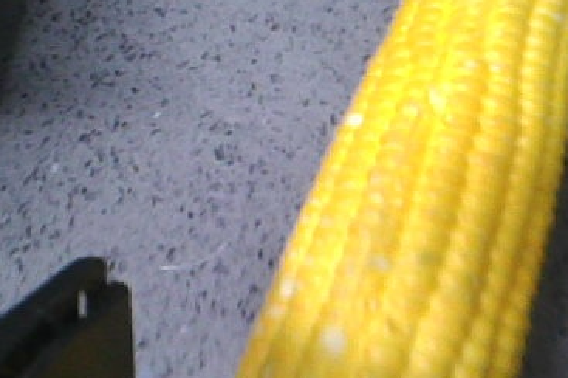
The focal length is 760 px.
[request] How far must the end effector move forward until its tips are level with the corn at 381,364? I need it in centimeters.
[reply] 0.8cm from the fingertips.
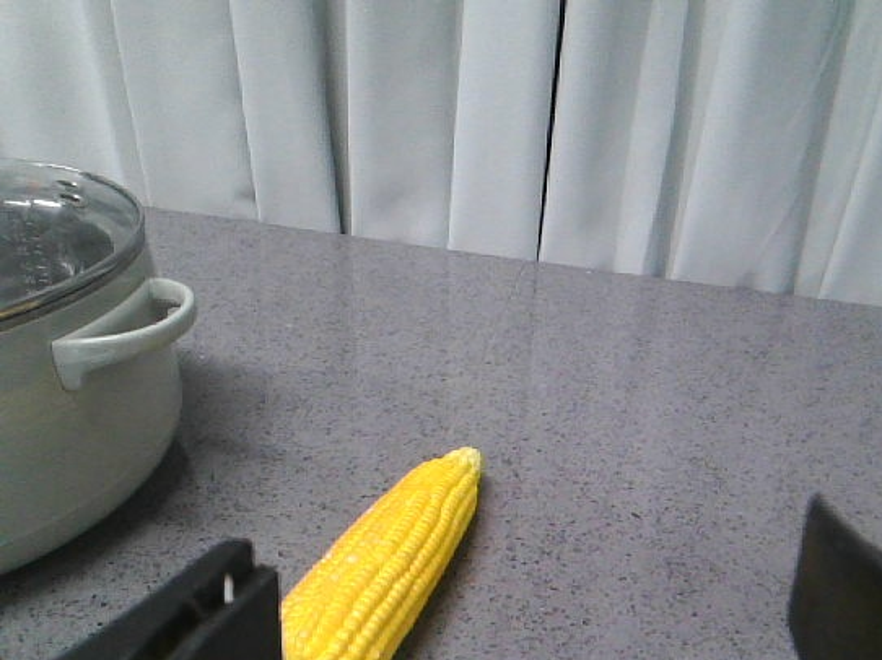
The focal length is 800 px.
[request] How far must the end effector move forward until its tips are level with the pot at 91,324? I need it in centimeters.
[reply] 24.2cm from the fingertips.
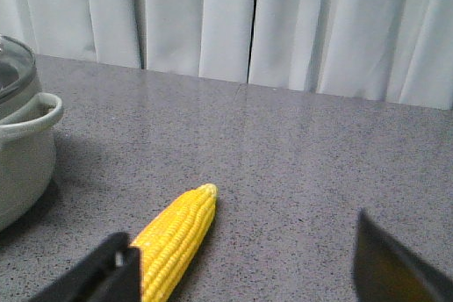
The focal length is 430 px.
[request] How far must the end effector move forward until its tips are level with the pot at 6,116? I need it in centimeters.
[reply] 24.3cm from the fingertips.
